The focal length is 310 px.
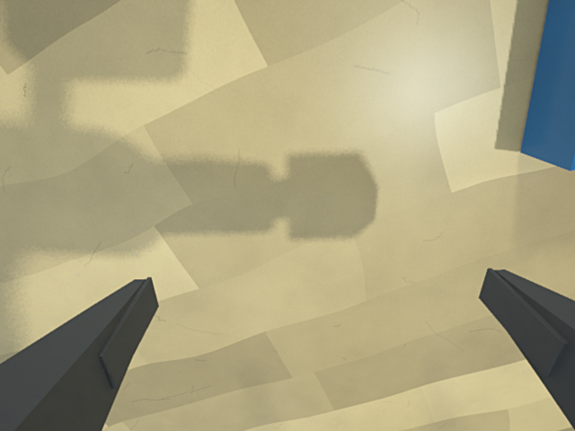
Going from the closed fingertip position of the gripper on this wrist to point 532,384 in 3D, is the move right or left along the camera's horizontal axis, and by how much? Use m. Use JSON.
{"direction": "right", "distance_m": 0.158}

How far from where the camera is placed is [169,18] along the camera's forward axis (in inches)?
4.79

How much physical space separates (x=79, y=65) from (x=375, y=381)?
0.794ft

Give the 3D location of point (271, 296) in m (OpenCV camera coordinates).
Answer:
(-0.009, 0.047, 0.181)

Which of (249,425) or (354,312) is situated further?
(249,425)

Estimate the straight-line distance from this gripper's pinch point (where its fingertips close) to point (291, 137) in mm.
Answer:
71

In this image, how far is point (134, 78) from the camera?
131 mm

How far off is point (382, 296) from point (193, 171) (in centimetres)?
12.5

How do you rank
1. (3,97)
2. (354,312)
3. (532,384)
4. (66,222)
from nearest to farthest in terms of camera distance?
(3,97), (66,222), (354,312), (532,384)

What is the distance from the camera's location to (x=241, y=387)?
0.705 feet

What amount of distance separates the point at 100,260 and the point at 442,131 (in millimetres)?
185

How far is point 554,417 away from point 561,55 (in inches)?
10.07

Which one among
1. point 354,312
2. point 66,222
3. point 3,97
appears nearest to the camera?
point 3,97

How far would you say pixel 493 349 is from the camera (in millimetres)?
200

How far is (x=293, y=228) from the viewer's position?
16.2 cm

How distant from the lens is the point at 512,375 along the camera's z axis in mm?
211

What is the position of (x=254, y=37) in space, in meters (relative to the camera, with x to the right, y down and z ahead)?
(-0.013, -0.071, 0.125)

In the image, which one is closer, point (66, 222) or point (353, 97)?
point (353, 97)

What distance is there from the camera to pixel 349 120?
139mm

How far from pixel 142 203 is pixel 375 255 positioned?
0.12 m

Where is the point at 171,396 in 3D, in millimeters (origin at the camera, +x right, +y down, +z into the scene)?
(-81, 127, 219)

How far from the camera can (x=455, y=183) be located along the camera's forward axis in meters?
0.15

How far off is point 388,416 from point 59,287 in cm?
23.5

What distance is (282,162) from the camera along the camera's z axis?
0.15 metres

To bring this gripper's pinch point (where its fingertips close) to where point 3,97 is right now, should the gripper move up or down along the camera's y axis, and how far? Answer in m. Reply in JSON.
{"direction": "up", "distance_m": 0.074}

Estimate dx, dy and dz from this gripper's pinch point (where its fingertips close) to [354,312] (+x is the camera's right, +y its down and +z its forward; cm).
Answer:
(2.9, 3.4, 8.2)
